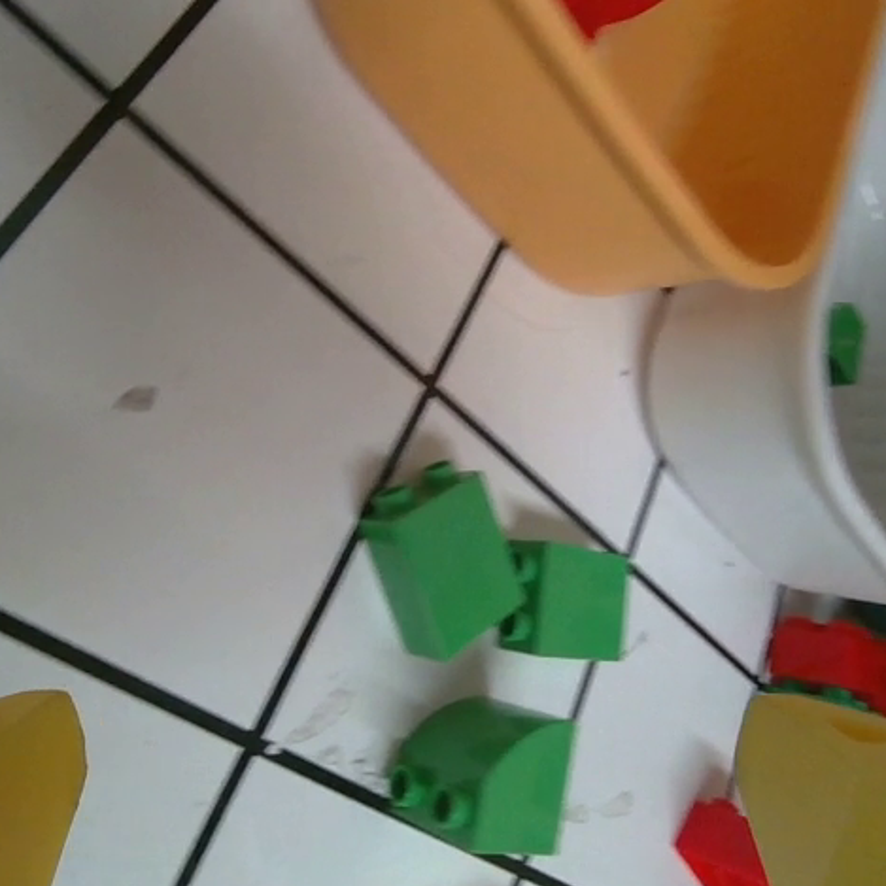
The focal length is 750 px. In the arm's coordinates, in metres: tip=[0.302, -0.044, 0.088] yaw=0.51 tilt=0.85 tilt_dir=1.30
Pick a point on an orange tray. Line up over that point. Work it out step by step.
Orange tray: pixel (626, 170)
Going straight down, the gripper lands at: (167, 652)
Offset right in the image ≈ 0.076 m
Offset up in the image ≈ 0.104 m
Image right, in the arm's axes = (cos(yaw), sin(yaw)) = (cos(0.51), sin(0.51)) = (0.873, 0.488)
Image up, in the arm's axes = (-sin(yaw), cos(yaw)) = (-0.488, 0.873)
Move = offset right * image right + offset up * image up = 0.076 * (0.873, 0.488) + 0.104 * (-0.488, 0.873) = (0.016, 0.128) m
Target = tip + move = (0.302, -0.044) + (0.016, 0.128) = (0.318, 0.084) m
Length of the move = sqrt(0.016^2 + 0.128^2) = 0.129 m
Lined up already (within 0.02 m)? 0.129 >= 0.02, so no
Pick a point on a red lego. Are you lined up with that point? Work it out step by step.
Red lego: pixel (820, 656)
Going straight down, the gripper lands at: (167, 652)
Offset right in the image ≈ 0.252 m
Offset up in the image ≈ -0.022 m
Image right, in the arm's axes = (cos(yaw), sin(yaw)) = (cos(0.51), sin(0.51)) = (0.873, 0.488)
Image up, in the arm's axes = (-sin(yaw), cos(yaw)) = (-0.488, 0.873)
Move = offset right * image right + offset up * image up = 0.252 * (0.873, 0.488) + (-0.022) * (-0.488, 0.873) = (0.231, 0.104) m
Target = tip + move = (0.302, -0.044) + (0.231, 0.104) = (0.533, 0.060) m
Length of the move = sqrt(0.231^2 + 0.104^2) = 0.253 m
Lined up (within 0.02 m)? 0.253 >= 0.02, so no
